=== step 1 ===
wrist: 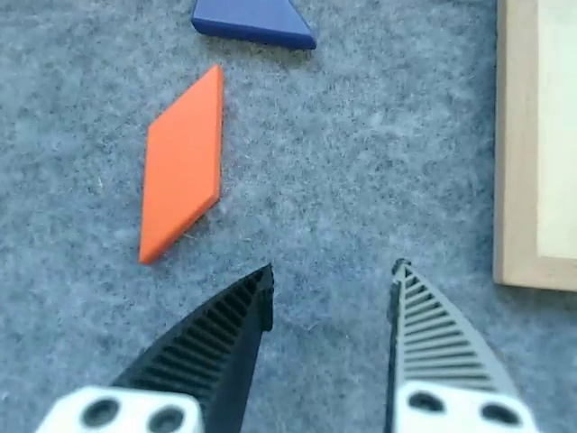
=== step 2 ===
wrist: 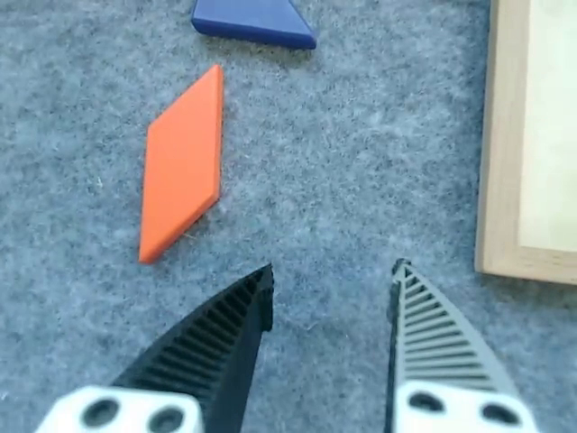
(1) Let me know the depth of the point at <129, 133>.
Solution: 6.0 inches
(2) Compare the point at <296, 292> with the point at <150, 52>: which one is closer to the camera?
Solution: The point at <296, 292>
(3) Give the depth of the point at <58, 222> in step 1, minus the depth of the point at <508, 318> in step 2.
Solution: 0.9 inches
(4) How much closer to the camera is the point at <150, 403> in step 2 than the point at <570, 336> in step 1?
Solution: 2.1 inches
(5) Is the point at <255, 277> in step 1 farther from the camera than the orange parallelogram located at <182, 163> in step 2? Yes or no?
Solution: No
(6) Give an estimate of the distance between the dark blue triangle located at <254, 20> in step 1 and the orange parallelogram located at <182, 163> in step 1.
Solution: 2.2 inches
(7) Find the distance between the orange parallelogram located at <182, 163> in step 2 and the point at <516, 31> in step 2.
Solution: 4.8 inches
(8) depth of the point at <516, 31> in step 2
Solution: 5.4 inches
